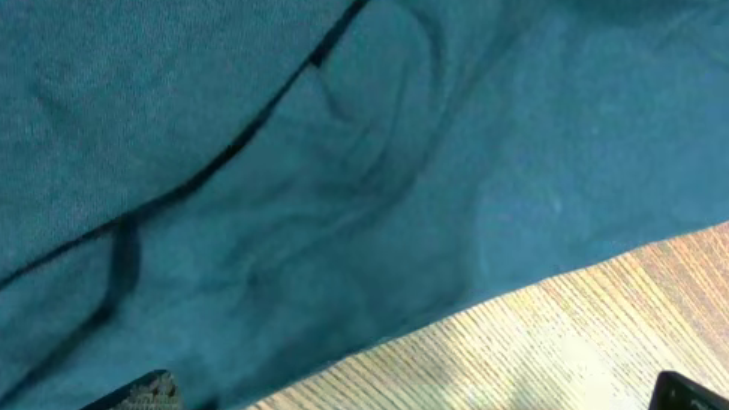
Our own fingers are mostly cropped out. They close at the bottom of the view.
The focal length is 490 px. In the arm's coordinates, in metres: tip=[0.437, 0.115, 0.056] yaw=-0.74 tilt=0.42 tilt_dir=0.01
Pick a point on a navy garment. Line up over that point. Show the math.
Navy garment: pixel (273, 169)
Going straight down, the gripper lands at: (357, 305)
Error right in the picture ≈ -0.023 m
Error up in the picture ≈ 0.043 m
Picture right, in the arm's axes = (cos(yaw), sin(yaw)) = (cos(-0.74), sin(-0.74)) = (0.738, -0.674)
Picture up, in the arm's axes = (-sin(yaw), cos(yaw)) = (0.674, 0.738)
Move = error right · picture right + error up · picture up = -0.023 · (0.738, -0.674) + 0.043 · (0.674, 0.738) = (0.012, 0.047) m
New position = tip + move = (0.437, 0.115) + (0.012, 0.047) = (0.449, 0.162) m
Distance to move = √(0.012² + 0.047²) = 0.049 m
Already lined up (within 0.02 m)? 0.049 ≥ 0.02, so no
